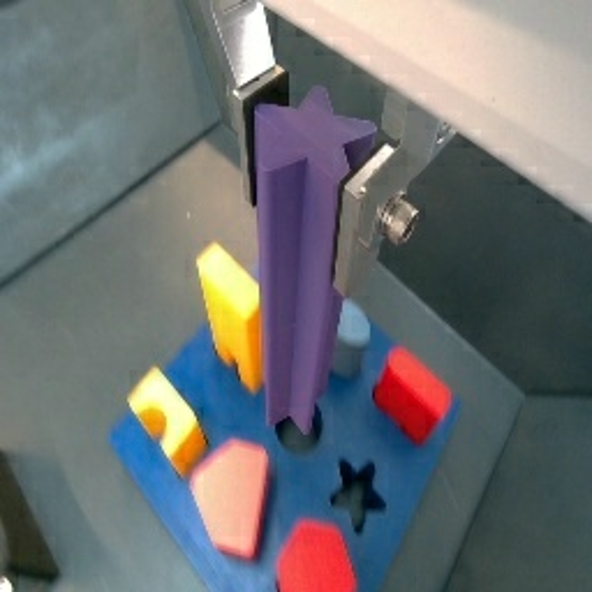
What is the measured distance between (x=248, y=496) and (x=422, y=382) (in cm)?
14.9

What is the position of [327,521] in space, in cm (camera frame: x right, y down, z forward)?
(3.1, 13.7, 29.0)

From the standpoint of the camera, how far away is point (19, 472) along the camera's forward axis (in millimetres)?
349

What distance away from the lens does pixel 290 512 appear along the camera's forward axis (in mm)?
292

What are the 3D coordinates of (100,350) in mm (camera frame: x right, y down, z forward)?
(-214, 46, 406)

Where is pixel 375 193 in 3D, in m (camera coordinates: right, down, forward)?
(0.026, -0.023, 0.109)

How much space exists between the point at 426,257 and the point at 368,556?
0.253 m

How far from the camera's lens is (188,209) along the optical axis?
499 mm

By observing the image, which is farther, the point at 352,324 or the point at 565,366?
the point at 565,366

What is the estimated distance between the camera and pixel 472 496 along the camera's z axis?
348 millimetres

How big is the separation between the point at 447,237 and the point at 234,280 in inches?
9.96

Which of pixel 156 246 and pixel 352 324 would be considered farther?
pixel 156 246

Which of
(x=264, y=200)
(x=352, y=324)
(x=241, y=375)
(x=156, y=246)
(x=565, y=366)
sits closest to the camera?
(x=264, y=200)

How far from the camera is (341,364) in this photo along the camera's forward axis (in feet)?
1.077

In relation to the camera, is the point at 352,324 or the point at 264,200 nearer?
the point at 264,200

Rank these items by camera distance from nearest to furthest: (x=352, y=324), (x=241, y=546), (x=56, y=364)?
(x=241, y=546), (x=352, y=324), (x=56, y=364)

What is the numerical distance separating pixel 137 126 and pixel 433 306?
17.45 inches

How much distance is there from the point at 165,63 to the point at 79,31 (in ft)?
0.363

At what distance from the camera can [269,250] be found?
0.460ft

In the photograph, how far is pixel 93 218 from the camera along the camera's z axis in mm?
488

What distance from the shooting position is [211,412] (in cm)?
32.7

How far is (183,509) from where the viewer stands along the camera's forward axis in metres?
0.292

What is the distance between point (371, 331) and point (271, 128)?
261mm
